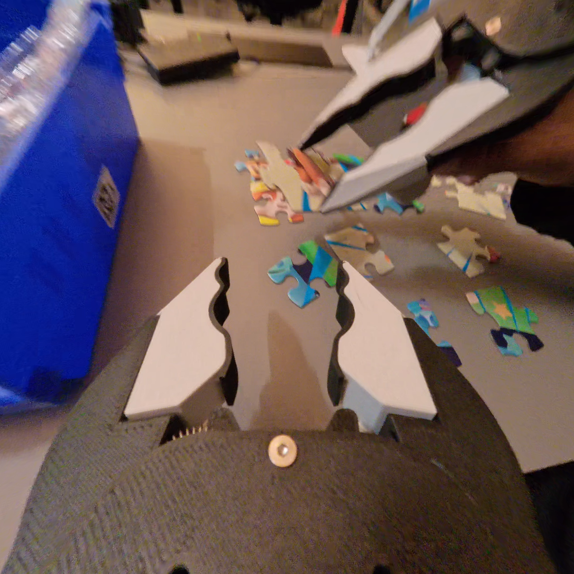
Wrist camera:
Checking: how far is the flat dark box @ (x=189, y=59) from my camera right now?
0.330 metres.
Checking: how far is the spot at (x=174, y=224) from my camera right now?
0.221 metres.
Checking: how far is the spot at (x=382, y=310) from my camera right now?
0.095 metres.
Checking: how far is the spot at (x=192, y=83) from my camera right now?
0.347 metres.
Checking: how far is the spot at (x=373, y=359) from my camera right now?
0.075 metres.
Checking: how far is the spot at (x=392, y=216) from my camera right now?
0.260 metres.
